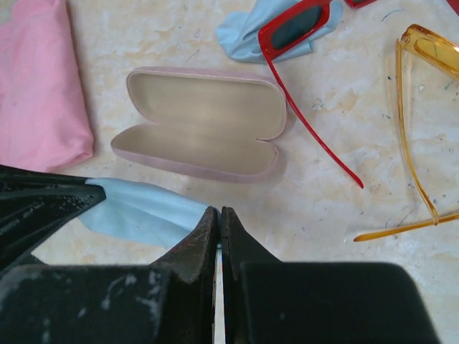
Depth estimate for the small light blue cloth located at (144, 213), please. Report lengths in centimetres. Its depth is about 17.0 centimetres.
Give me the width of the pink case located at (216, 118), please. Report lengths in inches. Just about 3.6 inches.
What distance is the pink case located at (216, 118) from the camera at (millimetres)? I'd say 287 millimetres.
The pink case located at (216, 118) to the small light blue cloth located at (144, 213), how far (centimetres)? About 14.6 centimetres apart.
